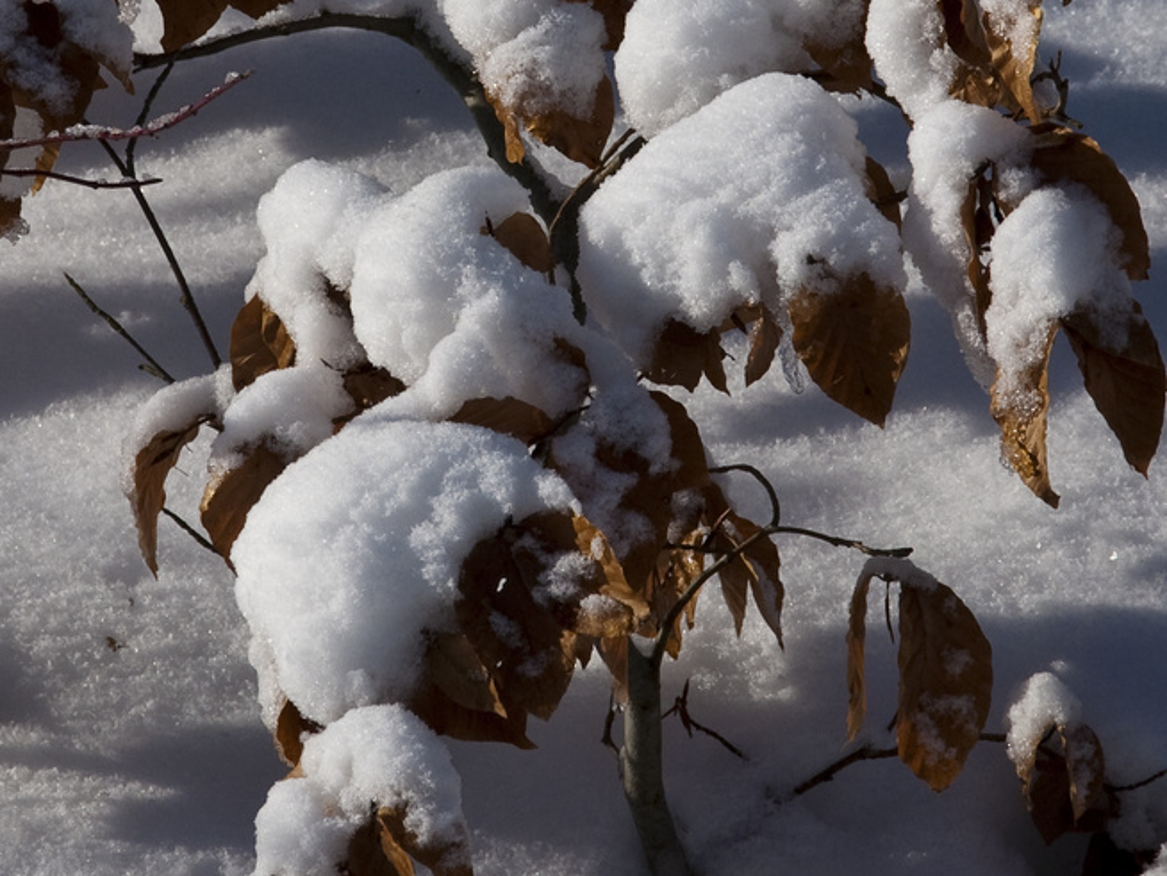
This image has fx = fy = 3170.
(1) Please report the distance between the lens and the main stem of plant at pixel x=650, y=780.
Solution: 94.8 centimeters
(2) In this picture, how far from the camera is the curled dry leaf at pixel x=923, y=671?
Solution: 91.1 centimeters
